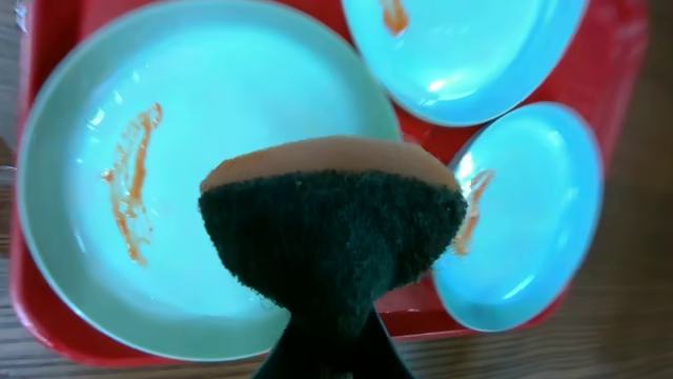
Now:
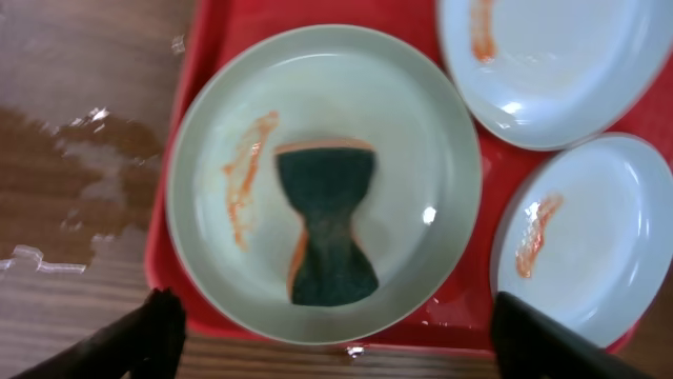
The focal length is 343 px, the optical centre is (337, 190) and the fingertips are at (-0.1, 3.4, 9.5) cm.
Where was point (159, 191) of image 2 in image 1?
[13, 213]
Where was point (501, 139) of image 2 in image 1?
[425, 117]
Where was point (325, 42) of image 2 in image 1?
[206, 17]
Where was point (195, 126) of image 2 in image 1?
[50, 126]
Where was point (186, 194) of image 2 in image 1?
[53, 211]
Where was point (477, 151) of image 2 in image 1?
[398, 128]
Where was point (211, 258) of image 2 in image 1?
[102, 281]
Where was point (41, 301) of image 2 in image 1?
out of view
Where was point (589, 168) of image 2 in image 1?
[517, 140]
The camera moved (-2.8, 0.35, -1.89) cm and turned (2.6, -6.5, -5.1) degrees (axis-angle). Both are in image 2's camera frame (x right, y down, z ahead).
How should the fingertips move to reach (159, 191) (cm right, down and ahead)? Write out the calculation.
Match in image 1: (13, 213)
Lens distortion: small
With the camera's turn undone = (13, 213) rotated by (-2.6, 6.5, 5.1) degrees = (78, 201)
Shift in x = 78 − 159 = -81 px
Pixels from centre = 78 − 337 = -259 px
Depth = (focal length × move right − pixels from centre × move ahead) ÷ shift = (343 × (-2.8) − (-259) × (-1.89)) ÷ (-81) = (-960.4 − 489.51) ÷ (-81) = -1449.91 ÷ (-81) = 17.9 cm
Right of the camera = (x − centre x) × depth ÷ focal length = (159 − 337) × 17.9 ÷ 343 = -9.3 cm
Down from the camera = (y − centre y) × depth ÷ focal length = (191 − 190) × 17.9 ÷ 343 = 0.1 cm
Offset = (right, down, depth) − fingertips = (-9.3, 0.1, 17.9) − (-0.1, 3.4, 9.5) = (-9.2, -3.3, 8.4) cm
Would the fingertips close on that exact spot? no
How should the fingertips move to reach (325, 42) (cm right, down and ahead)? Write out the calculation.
Match in image 1: (206, 17)
Lens distortion: small
With the camera's turn undone = (206, 17) rotated by (-2.6, 6.5, 5.1) degrees = (265, 33)
Shift in x = 265 − 325 = -60 px
Pixels from centre = 265 − 337 = -72 px
Depth = (focal length × move right − pixels from centre × move ahead) ÷ shift = (343 × (-2.8) − (-72) × (-1.89)) ÷ (-60) = (-960.4 − 136.08) ÷ (-60) = -1096.48 ÷ (-60) = 18.3 cm
Right of the camera = (x − centre x) × depth ÷ focal length = (325 − 337) × 18.3 ÷ 343 = -0.6 cm
Down from the camera = (y − centre y) × depth ÷ focal length = (42 − 190) × 18.3 ÷ 343 = -7.9 cm
Offset = (right, down, depth) − fingertips = (-0.6, -7.9, 18.3) − (-0.1, 3.4, 9.5) = (-0.5, -11.3, 8.8) cm
Would the fingertips close on that exact spot? no
